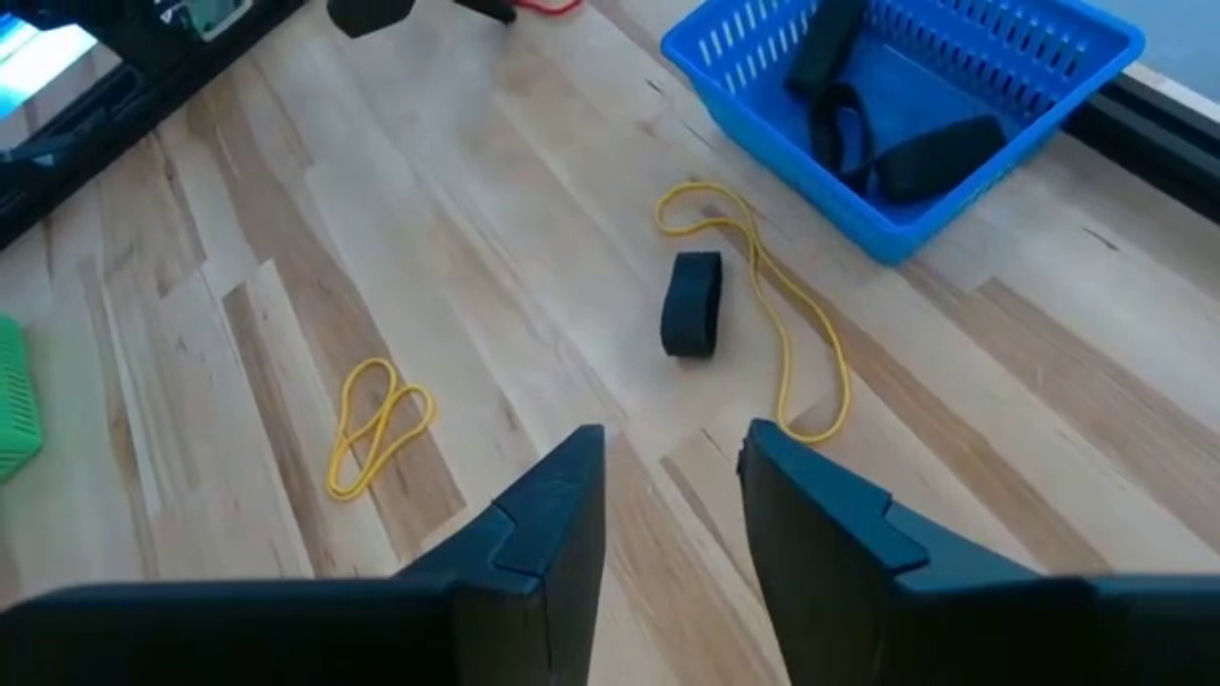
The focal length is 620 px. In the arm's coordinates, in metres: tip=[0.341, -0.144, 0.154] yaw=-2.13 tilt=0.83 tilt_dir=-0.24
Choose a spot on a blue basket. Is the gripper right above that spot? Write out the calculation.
Blue basket: at (955, 60)
Spot straight below the gripper: (778, 545)
Offset right in the picture ≈ 0.102 m
Offset up in the picture ≈ 0.207 m
Picture right, in the arm's axes = (cos(yaw), sin(yaw)) = (cos(-2.13), sin(-2.13)) = (-0.531, -0.848)
Picture up, in the arm's axes = (-sin(yaw), cos(yaw)) = (0.848, -0.531)
Move = offset right · picture right + offset up · picture up = 0.102 · (-0.531, -0.848) + 0.207 · (0.848, -0.531) = (0.121, -0.196) m
New position = tip + move = (0.341, -0.144) + (0.121, -0.196) = (0.462, -0.340) m
Distance to move = √(0.121² + (-0.196)²) = 0.230 m
Lined up (within 0.02 m)? 0.230 ≥ 0.02, so no
